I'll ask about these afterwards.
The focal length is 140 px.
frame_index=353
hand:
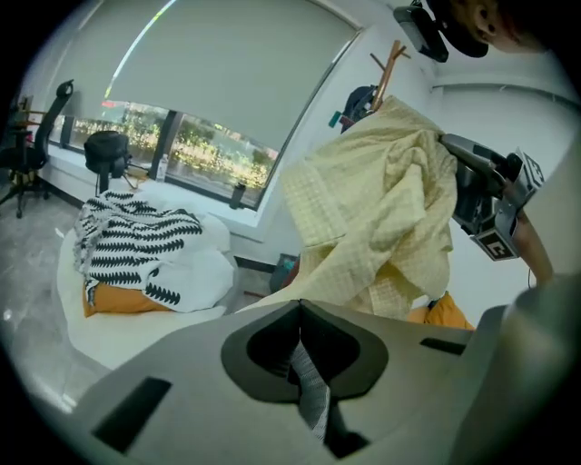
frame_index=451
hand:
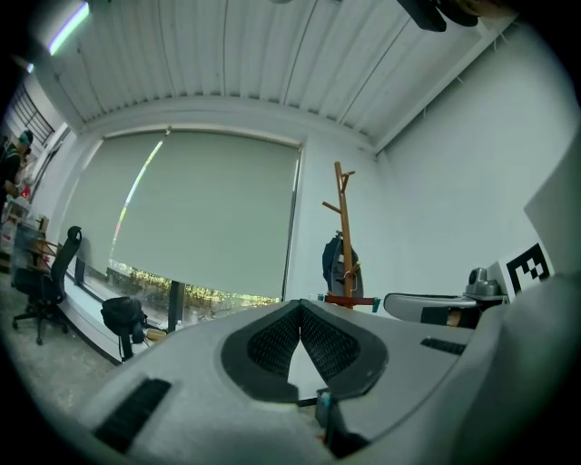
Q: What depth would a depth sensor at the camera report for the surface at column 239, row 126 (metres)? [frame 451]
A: 1.263
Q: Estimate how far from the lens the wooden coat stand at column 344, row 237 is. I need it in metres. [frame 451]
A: 0.557
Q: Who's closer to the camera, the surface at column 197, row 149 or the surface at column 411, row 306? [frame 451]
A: surface at column 411, row 306
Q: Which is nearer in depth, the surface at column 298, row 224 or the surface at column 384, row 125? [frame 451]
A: surface at column 298, row 224
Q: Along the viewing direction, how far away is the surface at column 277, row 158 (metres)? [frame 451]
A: 1.389
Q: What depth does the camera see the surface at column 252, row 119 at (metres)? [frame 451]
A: 1.227
